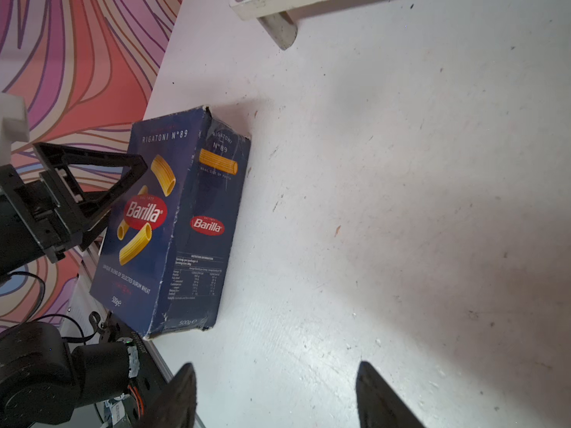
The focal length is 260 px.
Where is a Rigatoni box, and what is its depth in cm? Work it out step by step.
Pixel: (159, 277)
Endpoints: (146, 337), (193, 109)
Span in the image = sqrt((193 - 146)^2 + (337 - 109)^2) = 233 px
Real span: about 19.6 cm
Distance = focal length * real span / span in the image = 260 * 19.6 / 233 = 21.9 cm
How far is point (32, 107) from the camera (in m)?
0.431
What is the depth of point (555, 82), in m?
0.141
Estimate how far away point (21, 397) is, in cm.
23.4
